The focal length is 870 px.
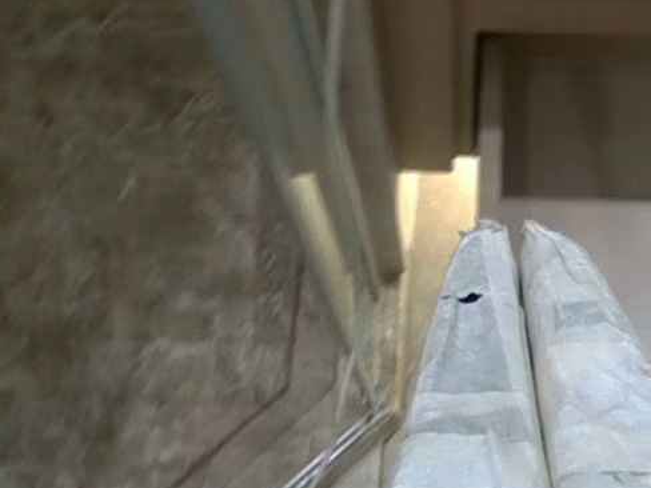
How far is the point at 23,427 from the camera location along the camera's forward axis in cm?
106.3

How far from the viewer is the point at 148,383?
107.0 cm

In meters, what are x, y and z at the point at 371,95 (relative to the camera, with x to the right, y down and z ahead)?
(0.038, -0.118, 0.717)

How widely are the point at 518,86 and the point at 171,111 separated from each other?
0.524 meters

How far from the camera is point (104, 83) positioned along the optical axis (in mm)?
1256

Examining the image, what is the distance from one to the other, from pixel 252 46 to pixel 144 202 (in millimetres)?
788

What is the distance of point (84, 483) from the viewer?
3.367 feet

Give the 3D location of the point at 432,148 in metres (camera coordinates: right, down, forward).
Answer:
(0.109, -0.095, 0.894)

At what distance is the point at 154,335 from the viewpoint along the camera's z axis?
1.097 metres

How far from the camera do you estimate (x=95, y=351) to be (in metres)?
1.095

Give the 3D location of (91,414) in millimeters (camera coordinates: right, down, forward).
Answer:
(-272, 202, 1060)

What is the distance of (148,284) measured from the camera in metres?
1.127

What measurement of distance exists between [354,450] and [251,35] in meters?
0.674

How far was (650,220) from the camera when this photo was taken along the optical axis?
2.696ft

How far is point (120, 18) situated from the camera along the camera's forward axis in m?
1.292
